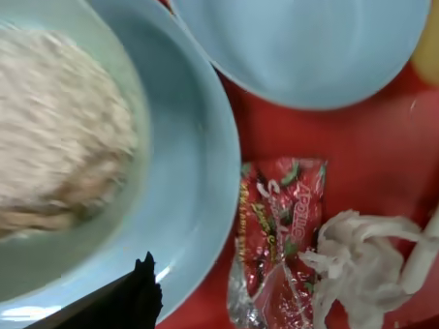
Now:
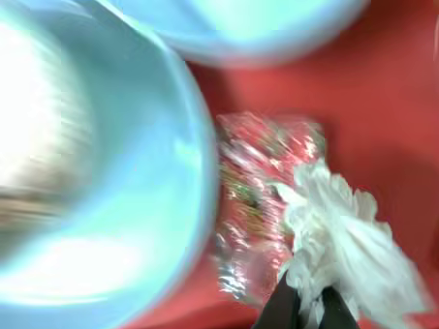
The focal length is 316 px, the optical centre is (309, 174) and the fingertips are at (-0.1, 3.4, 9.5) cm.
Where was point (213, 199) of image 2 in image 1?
[235, 216]
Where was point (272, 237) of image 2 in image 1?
[279, 260]
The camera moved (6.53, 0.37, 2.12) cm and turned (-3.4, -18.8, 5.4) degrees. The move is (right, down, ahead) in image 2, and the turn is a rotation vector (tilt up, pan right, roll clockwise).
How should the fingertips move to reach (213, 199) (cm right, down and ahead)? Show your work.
Match in image 1: (235, 216)
Lens distortion: small
With the camera's turn undone = (235, 216) rotated by (3.4, 18.8, -5.4) degrees = (343, 198)
Parallax in x = 343 - 213 = 130 px
Pixels from centre = 343 - 309 = 34 px
Depth = (focal length * move right - pixels from centre * move ahead) / parallax = (316 * 6.53 - 34 * 2.12) / 130 = (2063.48 - 72.08) / 130 = 1991.4 / 130 = 15.3 cm
Right of the camera = (x - centre x) * depth / focal length = (213 - 309) * 15.3 / 316 = -4.6 cm
Down from the camera = (y - centre y) * depth / focal length = (199 - 174) * 15.3 / 316 = 1.2 cm
Offset = (right, down, depth) - fingertips = (-4.6, 1.2, 15.3) - (-0.1, 3.4, 9.5) = (-4.5, -2.2, 5.8) cm
Between the fingers? no
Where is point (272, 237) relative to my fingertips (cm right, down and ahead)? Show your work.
Match in image 1: (279, 260)
Lens distortion: small
With the camera's turn undone = (279, 260) rotated by (3.4, 18.8, -5.4) degrees = (391, 240)
Parallax in x = 391 - 272 = 119 px
Pixels from centre = 391 - 309 = 82 px
Depth = (focal length * move right - pixels from centre * move ahead) / parallax = (316 * 6.53 - 82 * 2.12) / 119 = (2063.48 - 173.84) / 119 = 1889.64 / 119 = 15.9 cm
Right of the camera = (x - centre x) * depth / focal length = (272 - 309) * 15.9 / 316 = -1.9 cm
Down from the camera = (y - centre y) * depth / focal length = (237 - 174) * 15.9 / 316 = 3.2 cm
Offset = (right, down, depth) - fingertips = (-1.9, 3.2, 15.9) - (-0.1, 3.4, 9.5) = (-1.8, -0.2, 6.4) cm
Between the fingers? no
